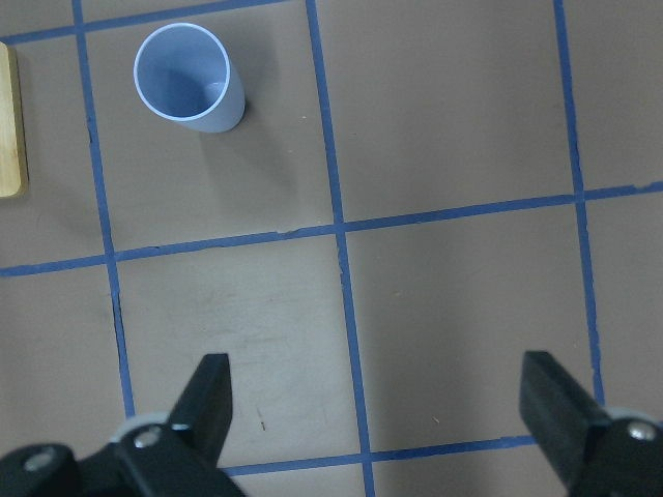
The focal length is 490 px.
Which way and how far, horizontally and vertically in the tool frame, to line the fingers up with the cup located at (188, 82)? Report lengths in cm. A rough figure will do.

16 cm to the left, 13 cm up.

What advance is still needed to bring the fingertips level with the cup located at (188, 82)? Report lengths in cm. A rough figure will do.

33 cm.

